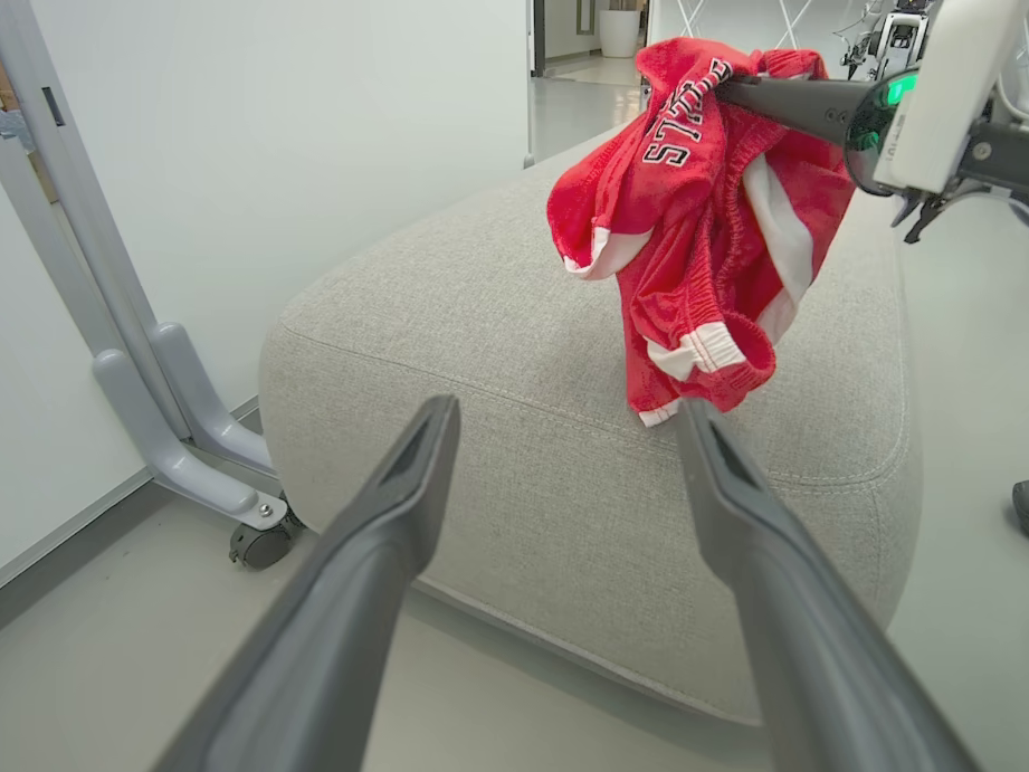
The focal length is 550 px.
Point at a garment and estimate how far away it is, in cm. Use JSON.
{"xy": [698, 208], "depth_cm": 28.5}
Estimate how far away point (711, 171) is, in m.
0.272
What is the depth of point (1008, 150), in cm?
21.2
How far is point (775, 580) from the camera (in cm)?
7.3
